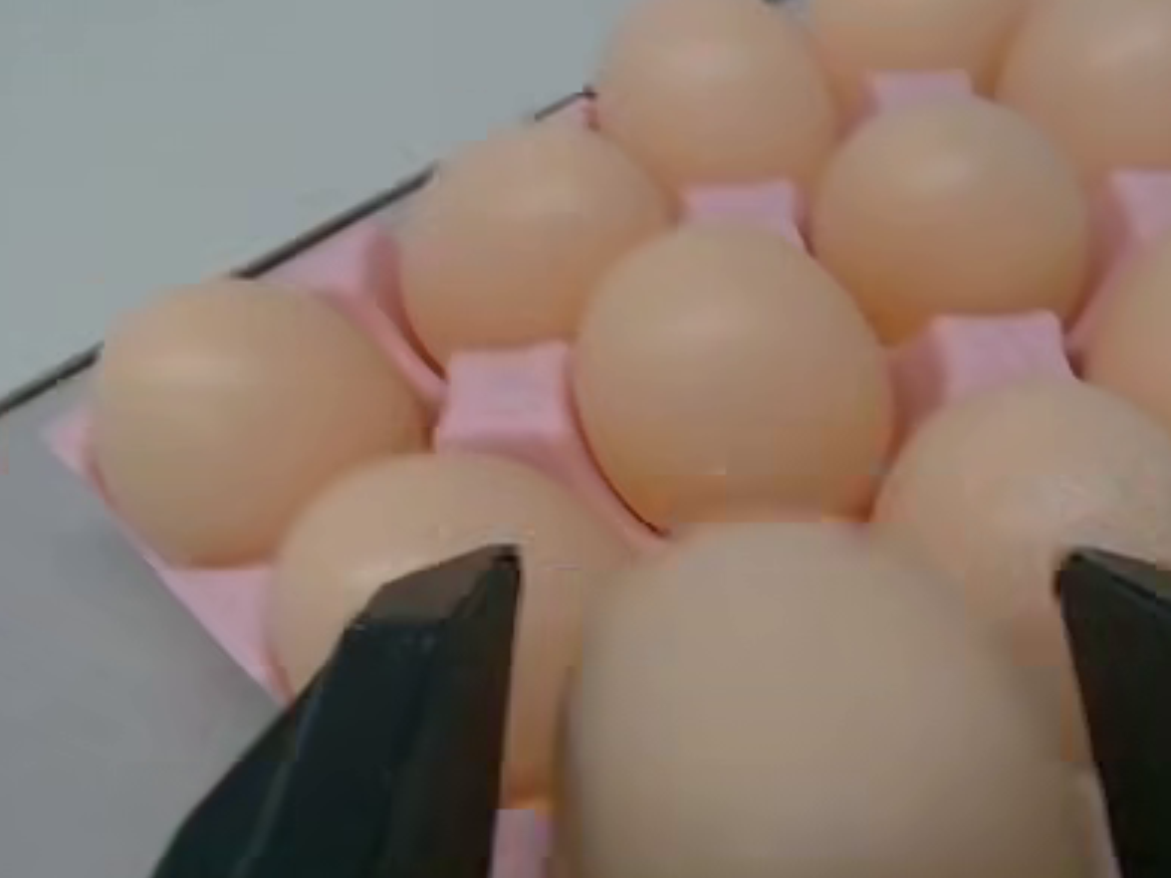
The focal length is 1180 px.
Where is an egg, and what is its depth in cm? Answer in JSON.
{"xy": [828, 843], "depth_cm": 7.8}
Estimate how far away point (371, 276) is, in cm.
15.6
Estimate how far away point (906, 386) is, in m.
0.153
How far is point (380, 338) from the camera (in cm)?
15.0
